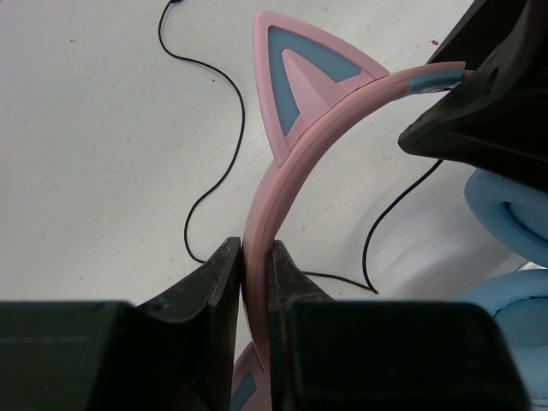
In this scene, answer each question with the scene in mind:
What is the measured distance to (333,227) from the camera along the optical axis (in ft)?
0.999

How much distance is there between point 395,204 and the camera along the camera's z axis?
0.952ft

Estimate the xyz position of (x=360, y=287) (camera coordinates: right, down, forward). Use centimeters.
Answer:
(8.0, 6.8, 28.9)

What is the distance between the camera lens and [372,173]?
11.78 inches

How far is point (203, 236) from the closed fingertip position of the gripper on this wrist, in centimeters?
20.6

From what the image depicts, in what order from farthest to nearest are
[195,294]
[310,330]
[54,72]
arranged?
1. [54,72]
2. [195,294]
3. [310,330]

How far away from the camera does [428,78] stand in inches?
4.94

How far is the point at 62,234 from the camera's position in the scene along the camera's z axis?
0.407 m

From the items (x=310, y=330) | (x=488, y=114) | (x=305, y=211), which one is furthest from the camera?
(x=305, y=211)

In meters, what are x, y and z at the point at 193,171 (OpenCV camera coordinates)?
(-0.078, -0.039, 0.358)

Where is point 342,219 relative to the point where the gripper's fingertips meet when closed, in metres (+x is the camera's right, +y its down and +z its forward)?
(0.072, -0.007, 0.154)

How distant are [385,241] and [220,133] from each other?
0.643 feet

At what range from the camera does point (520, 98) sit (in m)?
0.101

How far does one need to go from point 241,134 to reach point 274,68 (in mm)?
231

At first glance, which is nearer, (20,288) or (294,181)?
(294,181)

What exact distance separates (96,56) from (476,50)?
1.427ft

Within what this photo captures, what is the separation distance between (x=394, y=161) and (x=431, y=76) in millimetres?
176

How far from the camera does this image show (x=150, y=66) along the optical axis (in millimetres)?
394

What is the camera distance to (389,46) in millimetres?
307

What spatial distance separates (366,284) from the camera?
0.291 metres

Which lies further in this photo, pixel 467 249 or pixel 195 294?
pixel 467 249

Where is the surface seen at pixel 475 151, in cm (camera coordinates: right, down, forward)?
(8.6, -2.4, 13.8)

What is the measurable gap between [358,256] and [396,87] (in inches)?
7.71

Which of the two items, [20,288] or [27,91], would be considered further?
[27,91]

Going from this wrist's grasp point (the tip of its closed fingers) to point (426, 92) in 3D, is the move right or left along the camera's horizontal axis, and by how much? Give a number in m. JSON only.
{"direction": "right", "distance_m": 0.068}

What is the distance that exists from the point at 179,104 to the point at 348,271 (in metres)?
0.254

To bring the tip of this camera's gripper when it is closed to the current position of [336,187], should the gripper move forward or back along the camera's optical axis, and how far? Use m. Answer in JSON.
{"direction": "forward", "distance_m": 0.159}
